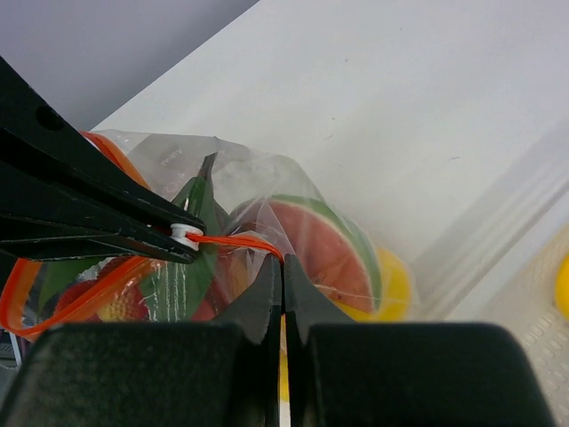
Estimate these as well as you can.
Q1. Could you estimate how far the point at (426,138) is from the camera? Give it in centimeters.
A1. about 41.3 cm

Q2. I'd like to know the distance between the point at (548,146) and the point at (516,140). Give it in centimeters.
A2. about 3.0 cm

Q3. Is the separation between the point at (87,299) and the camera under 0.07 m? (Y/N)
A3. N

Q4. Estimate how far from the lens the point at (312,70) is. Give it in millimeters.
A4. about 511 mm

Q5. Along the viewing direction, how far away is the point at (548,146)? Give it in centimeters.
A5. about 36.9 cm

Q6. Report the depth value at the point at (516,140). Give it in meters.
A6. about 0.381 m

